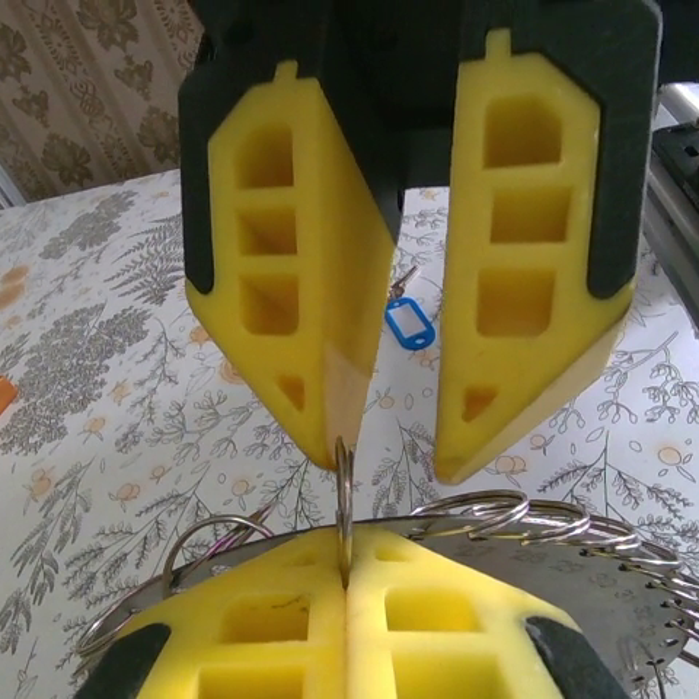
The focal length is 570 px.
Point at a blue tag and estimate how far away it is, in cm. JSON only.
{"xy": [405, 316], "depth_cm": 35.5}
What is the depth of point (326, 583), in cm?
7.3
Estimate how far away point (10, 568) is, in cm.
29.3
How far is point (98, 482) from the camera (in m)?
0.322
